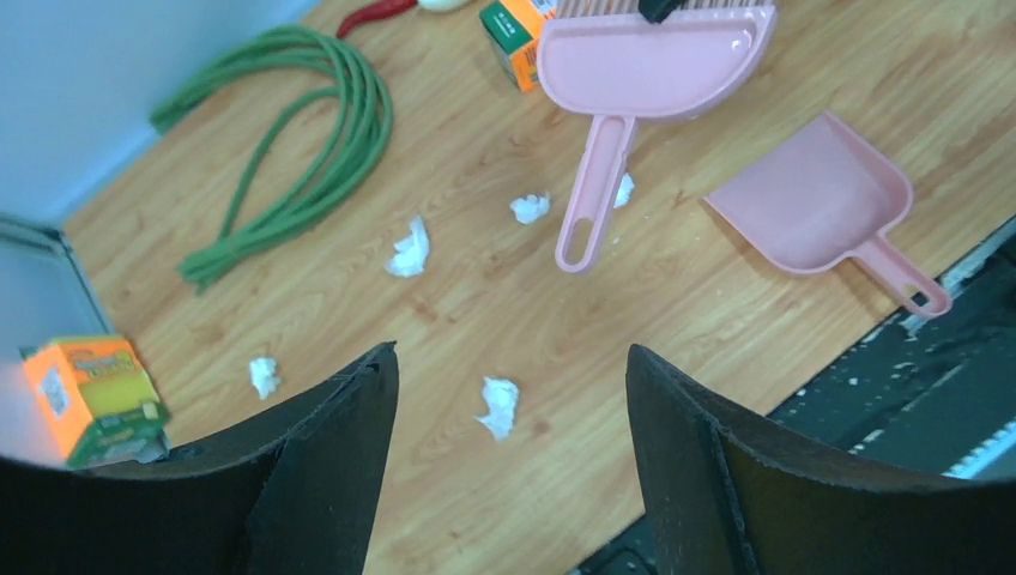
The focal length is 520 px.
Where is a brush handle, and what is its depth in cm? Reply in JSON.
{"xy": [611, 132], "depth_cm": 25.7}
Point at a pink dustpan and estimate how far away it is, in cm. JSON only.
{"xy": [816, 200], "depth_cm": 48.7}
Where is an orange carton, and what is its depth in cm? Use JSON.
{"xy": [96, 398], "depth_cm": 53.0}
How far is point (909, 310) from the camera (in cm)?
41.8
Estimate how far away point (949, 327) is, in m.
0.442
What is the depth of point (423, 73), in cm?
60.6
